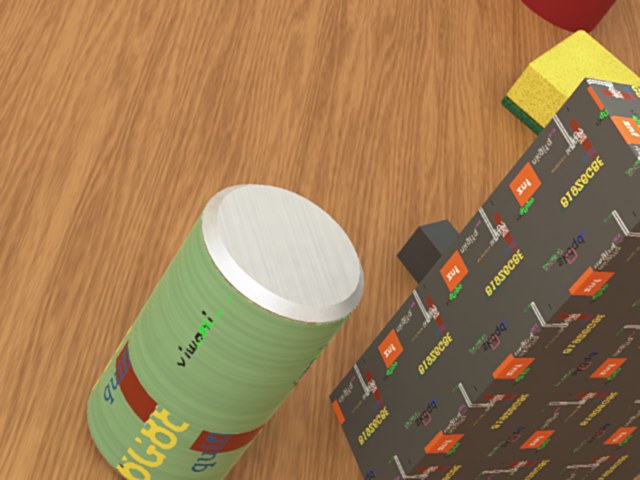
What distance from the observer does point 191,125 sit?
71.9 cm

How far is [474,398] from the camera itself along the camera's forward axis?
547mm

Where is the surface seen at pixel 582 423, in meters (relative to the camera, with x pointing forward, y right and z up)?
(0.603, 0.117, -0.081)

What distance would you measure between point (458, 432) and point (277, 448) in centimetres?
8.2

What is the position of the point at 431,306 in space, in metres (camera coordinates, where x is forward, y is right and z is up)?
(0.572, 0.047, -0.028)

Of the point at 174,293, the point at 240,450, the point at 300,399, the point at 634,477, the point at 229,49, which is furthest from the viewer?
the point at 229,49

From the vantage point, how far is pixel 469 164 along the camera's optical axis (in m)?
0.825

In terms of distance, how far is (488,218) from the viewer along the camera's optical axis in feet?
1.790

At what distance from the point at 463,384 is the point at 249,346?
0.112 metres

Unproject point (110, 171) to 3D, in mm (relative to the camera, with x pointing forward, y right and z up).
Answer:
(663, -102, 33)

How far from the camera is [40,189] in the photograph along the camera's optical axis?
631mm

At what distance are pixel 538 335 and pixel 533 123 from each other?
386 millimetres

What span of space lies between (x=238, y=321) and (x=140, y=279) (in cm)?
15.7

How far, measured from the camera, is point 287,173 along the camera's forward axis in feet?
2.398

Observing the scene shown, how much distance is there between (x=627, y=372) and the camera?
578 millimetres

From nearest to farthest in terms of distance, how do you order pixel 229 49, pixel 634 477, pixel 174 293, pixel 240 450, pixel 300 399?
pixel 174 293 → pixel 240 450 → pixel 300 399 → pixel 634 477 → pixel 229 49

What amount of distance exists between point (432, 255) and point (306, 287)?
0.782 feet

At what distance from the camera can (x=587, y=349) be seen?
1.794 feet

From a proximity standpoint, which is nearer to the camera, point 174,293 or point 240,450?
point 174,293

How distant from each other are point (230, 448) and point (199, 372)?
1.87 inches

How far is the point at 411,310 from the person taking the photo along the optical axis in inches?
22.94

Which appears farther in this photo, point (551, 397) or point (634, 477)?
point (634, 477)

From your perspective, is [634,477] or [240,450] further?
[634,477]
